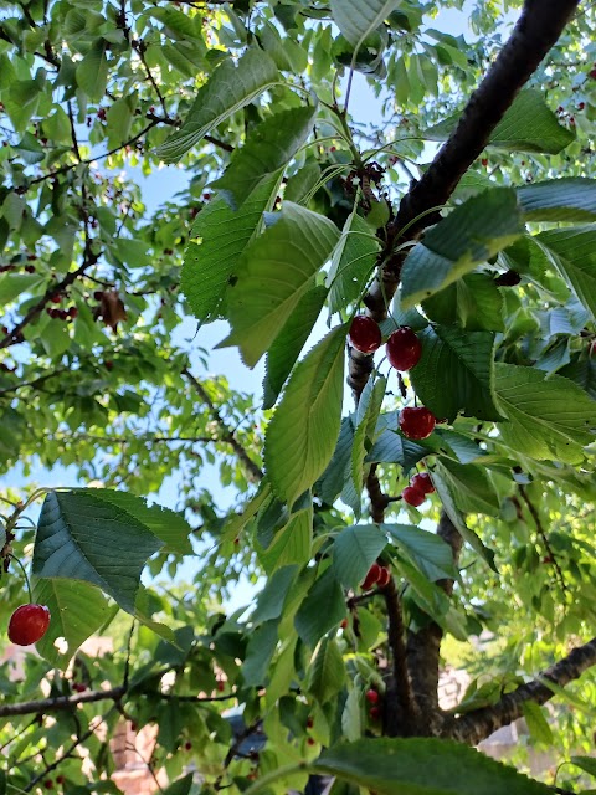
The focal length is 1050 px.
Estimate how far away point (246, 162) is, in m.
0.505
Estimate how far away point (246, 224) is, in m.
0.563
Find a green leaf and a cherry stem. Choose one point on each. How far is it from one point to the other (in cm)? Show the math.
Green leaf: at (307, 420), depth ≈ 51.0 cm
Cherry stem: at (25, 576), depth ≈ 57.5 cm
Difference across the image ≈ 17.7 cm
Depth difference = 57.5 - 51.0 = 6.5 cm
Straight-line distance = √(difference across the image² + depth difference²) = √(17.7² + 6.5²) = 18.9 cm
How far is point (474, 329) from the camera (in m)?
0.537
